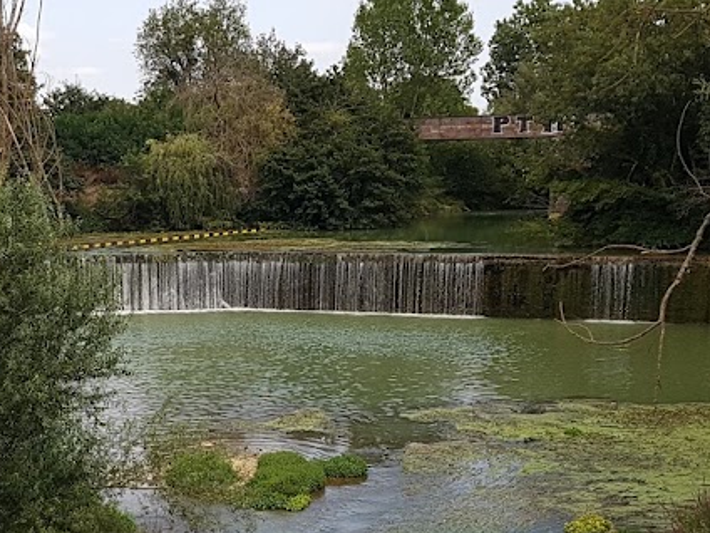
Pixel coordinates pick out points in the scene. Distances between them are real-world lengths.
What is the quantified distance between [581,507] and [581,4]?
27.4m

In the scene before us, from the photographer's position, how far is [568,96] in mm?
37201

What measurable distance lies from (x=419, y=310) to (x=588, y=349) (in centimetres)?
521

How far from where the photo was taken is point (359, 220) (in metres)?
47.9

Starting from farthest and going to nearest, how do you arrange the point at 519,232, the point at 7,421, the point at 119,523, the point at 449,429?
1. the point at 519,232
2. the point at 449,429
3. the point at 119,523
4. the point at 7,421

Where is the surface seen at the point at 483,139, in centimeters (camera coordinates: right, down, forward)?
(593, -601, 6225)

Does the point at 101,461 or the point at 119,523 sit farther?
the point at 119,523

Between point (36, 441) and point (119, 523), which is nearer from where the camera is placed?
point (36, 441)

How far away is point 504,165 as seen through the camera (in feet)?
192

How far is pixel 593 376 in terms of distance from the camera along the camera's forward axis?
78.1 ft

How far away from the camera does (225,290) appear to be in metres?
31.4

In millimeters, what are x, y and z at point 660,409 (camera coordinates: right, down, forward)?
(4713, 2266, 20837)

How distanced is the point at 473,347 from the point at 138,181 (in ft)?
73.7

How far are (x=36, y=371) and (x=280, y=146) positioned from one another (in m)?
41.5

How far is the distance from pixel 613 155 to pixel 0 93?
108 feet

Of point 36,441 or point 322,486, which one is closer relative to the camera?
point 36,441

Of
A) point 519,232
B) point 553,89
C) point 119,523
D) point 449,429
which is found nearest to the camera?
point 119,523

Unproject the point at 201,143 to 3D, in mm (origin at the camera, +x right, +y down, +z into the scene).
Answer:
(-5513, -4452, 45226)

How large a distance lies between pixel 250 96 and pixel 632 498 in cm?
3585

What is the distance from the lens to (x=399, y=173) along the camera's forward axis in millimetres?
50702

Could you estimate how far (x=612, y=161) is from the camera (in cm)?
3824

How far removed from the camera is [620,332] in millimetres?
28884

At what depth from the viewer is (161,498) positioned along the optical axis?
1529 cm
